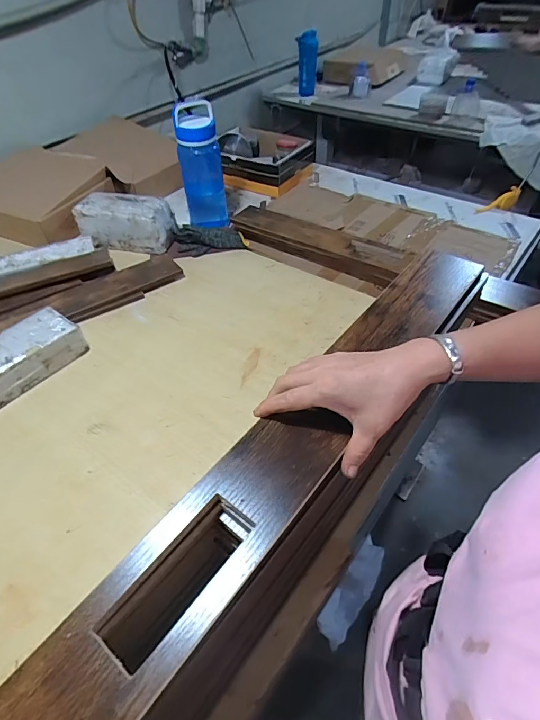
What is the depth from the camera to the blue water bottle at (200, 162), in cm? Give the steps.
Edges: (191, 97), (209, 227)
Real span across the line of sight ≈ 32.1 cm
Span in the image = √((209 - 191)² + (227 - 97)²) = 131 px
Focal length ≈ 410 px
Depth = focal length · real span / span in the image = 410 · 32.1 / 131 = 100.5 cm
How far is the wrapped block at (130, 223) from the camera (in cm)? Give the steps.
Edges: (72, 214), (177, 227)
Real span across the line of sight ≈ 25.5 cm
Span in the image = √((177 - 72)² + (227 - 214)²) = 106 px
Depth = focal length · real span / span in the image = 410 · 25.5 / 106 = 98.6 cm
